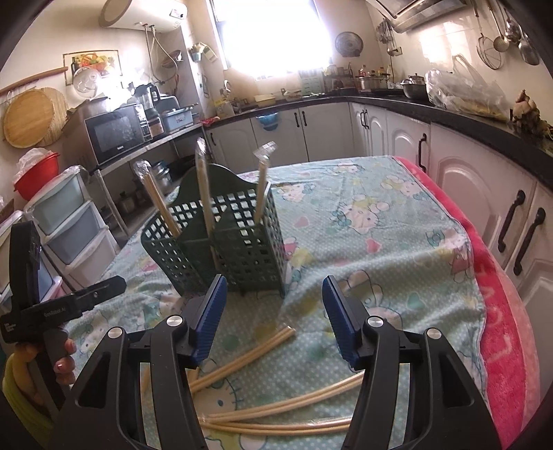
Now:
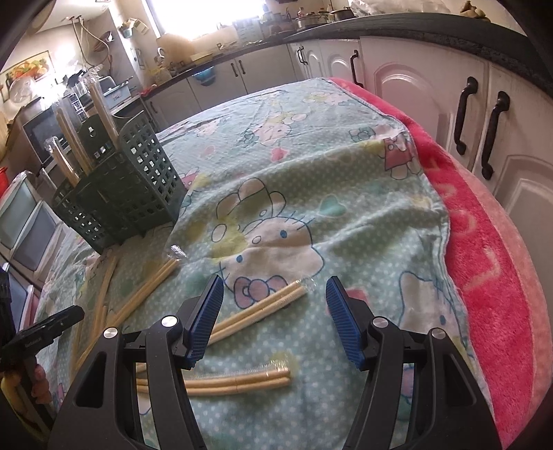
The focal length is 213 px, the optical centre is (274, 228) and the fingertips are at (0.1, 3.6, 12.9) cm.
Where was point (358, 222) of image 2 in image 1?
[433, 316]
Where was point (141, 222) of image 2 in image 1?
[246, 284]
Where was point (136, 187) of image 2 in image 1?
[260, 257]
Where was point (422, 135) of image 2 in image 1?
[477, 242]
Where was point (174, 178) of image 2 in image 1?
[283, 249]
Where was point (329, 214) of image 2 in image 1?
[414, 308]
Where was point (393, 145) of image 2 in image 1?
[459, 255]
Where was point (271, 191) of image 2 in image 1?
[373, 283]
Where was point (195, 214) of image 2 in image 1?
[308, 291]
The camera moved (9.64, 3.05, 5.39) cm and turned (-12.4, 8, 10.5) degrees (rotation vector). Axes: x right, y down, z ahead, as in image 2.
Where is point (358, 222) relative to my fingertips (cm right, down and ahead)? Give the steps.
Match in image 1: (433, 316)
Lens distortion: too large to triangulate
Depth: about 15.6 cm
Right of the camera: about 6.5 cm
Down from the camera: about -0.4 cm
Offset = (right, down, depth) - fingertips = (6.5, -0.4, 15.6) - (0.1, 3.6, 12.9) = (6.4, -4.0, 2.7) cm
Between the fingers? no
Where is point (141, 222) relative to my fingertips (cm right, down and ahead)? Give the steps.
Match in image 1: (246, 284)
Lens distortion: too large to triangulate
Depth: about 22.4 cm
Right of the camera: about -16.3 cm
Down from the camera: about -0.7 cm
Offset = (right, down, depth) - fingertips = (-16.3, -0.7, 22.4) - (0.1, 3.6, 12.9) = (-16.4, -4.3, 9.5) cm
Between the fingers? no
